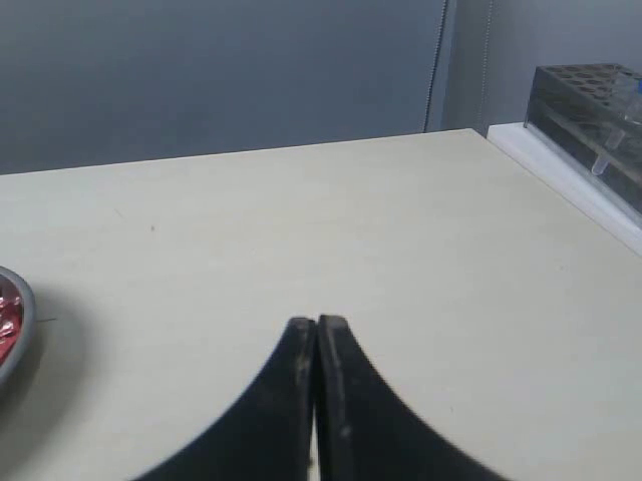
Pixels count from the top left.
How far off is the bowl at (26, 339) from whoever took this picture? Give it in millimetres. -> about 334 millimeters
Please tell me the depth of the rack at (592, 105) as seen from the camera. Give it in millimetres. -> about 544 millimeters
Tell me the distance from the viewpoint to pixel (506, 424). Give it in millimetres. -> about 312 millimeters
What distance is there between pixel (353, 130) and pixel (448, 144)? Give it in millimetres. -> about 358 millimeters
